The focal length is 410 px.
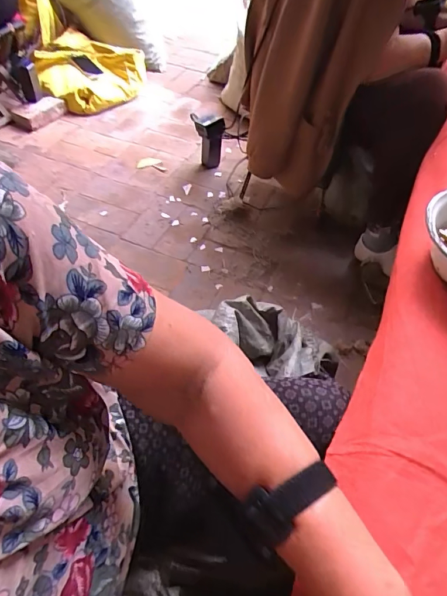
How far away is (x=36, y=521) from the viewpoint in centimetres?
28.0

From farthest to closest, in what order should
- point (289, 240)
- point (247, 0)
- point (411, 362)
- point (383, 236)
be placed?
point (247, 0)
point (289, 240)
point (383, 236)
point (411, 362)

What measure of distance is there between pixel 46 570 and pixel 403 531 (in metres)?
0.282

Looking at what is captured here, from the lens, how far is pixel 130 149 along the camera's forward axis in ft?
4.835

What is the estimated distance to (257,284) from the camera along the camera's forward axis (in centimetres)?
110.8

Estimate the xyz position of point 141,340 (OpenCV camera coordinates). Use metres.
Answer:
(-0.057, 0.029, 0.283)

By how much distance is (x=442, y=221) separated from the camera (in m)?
0.539

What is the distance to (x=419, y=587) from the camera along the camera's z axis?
1.018 ft

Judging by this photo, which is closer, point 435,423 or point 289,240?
point 435,423

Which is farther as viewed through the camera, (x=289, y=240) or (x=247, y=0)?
(x=247, y=0)

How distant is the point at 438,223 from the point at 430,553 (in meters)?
0.388

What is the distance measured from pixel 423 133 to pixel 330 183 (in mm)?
332

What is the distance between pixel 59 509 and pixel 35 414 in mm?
71

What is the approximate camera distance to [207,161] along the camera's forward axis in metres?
1.418

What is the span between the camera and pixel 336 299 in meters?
1.088

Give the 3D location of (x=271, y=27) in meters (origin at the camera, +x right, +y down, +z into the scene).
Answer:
(0.128, -0.716, 1.080)

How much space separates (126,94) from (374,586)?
178.7 centimetres

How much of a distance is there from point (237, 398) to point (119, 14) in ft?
6.103

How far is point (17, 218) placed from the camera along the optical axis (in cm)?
22.7

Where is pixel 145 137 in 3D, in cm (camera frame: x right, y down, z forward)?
(-29.3, -60.0, 152.8)

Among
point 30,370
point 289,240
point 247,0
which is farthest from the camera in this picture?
point 247,0

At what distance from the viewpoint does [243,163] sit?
4.870 ft

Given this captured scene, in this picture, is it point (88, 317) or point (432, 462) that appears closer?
point (88, 317)
